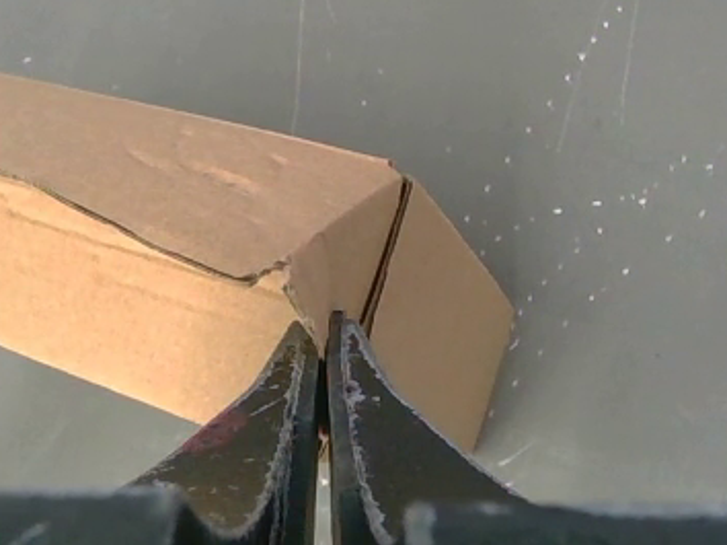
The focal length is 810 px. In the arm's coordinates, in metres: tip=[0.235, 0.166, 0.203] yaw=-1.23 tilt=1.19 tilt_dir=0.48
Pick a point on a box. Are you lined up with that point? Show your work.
Box: at (134, 245)
Where the gripper would land if lowered vertically: (462, 398)
Offset right in the picture ≈ -0.044 m
Offset up in the picture ≈ 0.021 m
Picture right, in the arm's axes = (cos(yaw), sin(yaw)) = (cos(-1.23), sin(-1.23)) = (0.334, -0.942)
Picture up, in the arm's axes = (-sin(yaw), cos(yaw)) = (0.942, 0.334)
Move = offset right × picture right + offset up × picture up = -0.044 × (0.334, -0.942) + 0.021 × (0.942, 0.334) = (0.005, 0.048) m
Target = tip + move = (0.235, 0.166) + (0.005, 0.048) = (0.240, 0.214) m
Length of the move = √(0.005² + 0.048²) = 0.048 m
Lined up (within 0.02 m)? 0.048 ≥ 0.02, so no
